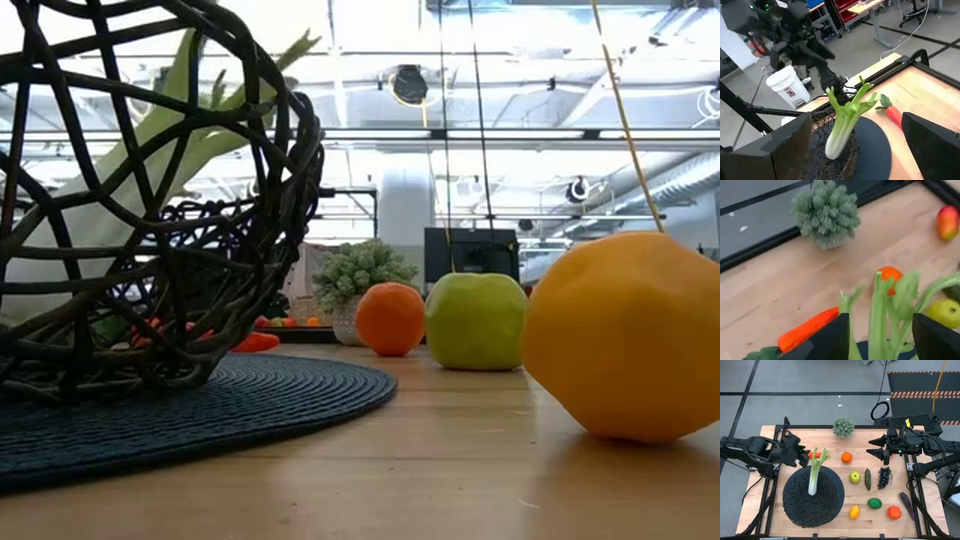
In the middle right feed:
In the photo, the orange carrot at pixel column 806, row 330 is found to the left of the gripper.
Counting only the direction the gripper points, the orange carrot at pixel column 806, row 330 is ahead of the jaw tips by 9.4 in.
